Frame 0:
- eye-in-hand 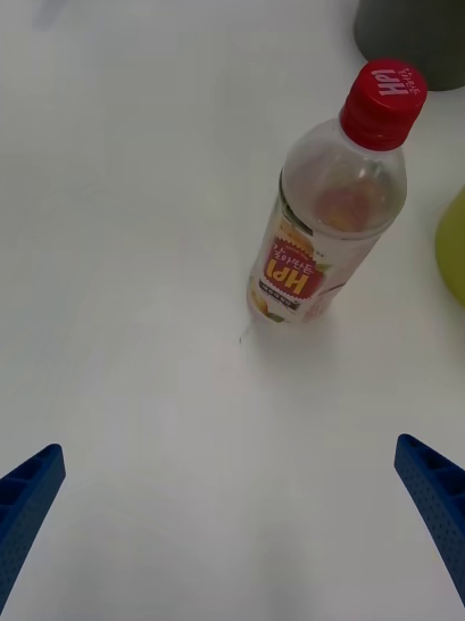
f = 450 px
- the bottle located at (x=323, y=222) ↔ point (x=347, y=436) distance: 0.18 m
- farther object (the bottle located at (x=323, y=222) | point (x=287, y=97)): Point (x=287, y=97)
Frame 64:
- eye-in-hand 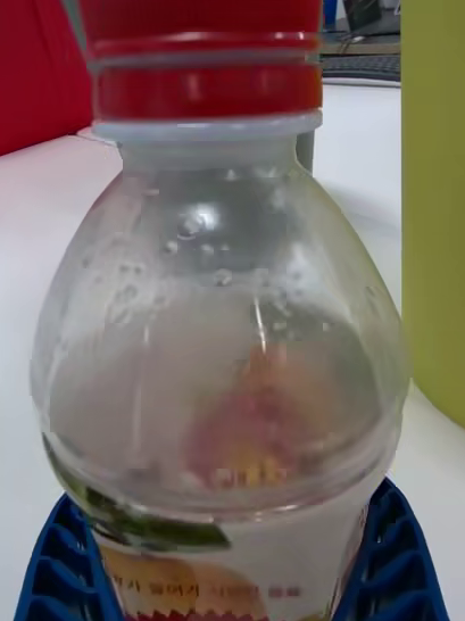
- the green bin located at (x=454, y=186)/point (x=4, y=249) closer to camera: The green bin located at (x=454, y=186)
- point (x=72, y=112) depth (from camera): 0.87 m
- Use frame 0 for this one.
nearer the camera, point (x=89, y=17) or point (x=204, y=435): Point (x=204, y=435)
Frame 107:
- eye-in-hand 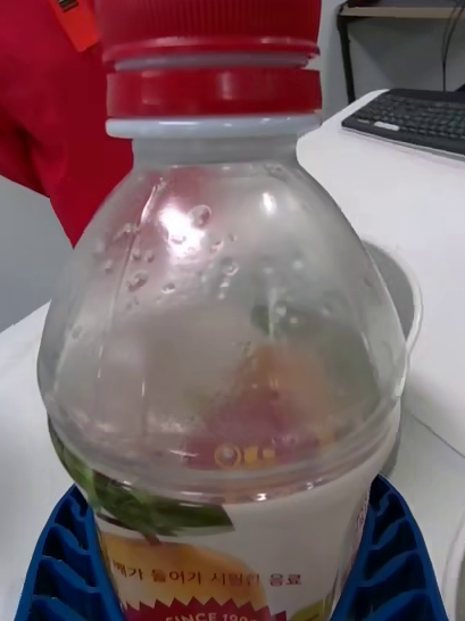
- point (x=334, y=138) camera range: 0.98 m
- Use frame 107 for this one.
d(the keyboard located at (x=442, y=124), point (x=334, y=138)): 0.22 m
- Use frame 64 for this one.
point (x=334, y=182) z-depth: 0.52 m
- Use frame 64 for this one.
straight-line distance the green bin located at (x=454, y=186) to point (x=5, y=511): 0.26 m
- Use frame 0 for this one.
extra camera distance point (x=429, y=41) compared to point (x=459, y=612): 0.15 m
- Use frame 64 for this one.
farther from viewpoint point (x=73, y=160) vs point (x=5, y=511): Point (x=73, y=160)
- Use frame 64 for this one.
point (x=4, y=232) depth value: 0.54 m
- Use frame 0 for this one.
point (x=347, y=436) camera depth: 0.33 m
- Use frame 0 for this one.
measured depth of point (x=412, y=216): 0.42 m
